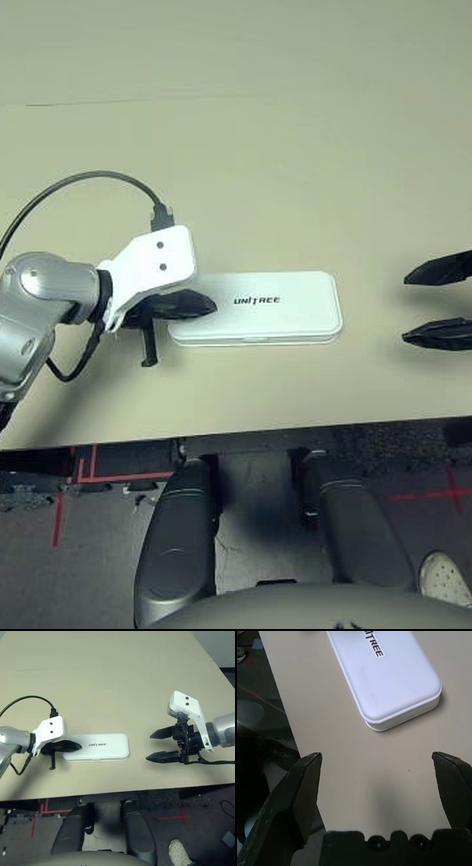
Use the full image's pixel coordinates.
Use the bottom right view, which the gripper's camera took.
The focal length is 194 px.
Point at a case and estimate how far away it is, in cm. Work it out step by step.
Position in the image: (389, 677)
Edges: (348, 683), (423, 652)
Apparent span = √((423 - 348)² + (683 - 652)²) = 81 px
Real span ≈ 8.6 cm
Distance from the camera = focal length × real span / apparent span = 194 × 8.6 / 81 = 20.6 cm
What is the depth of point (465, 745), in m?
0.19
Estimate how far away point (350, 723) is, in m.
0.22
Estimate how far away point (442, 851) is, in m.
0.06
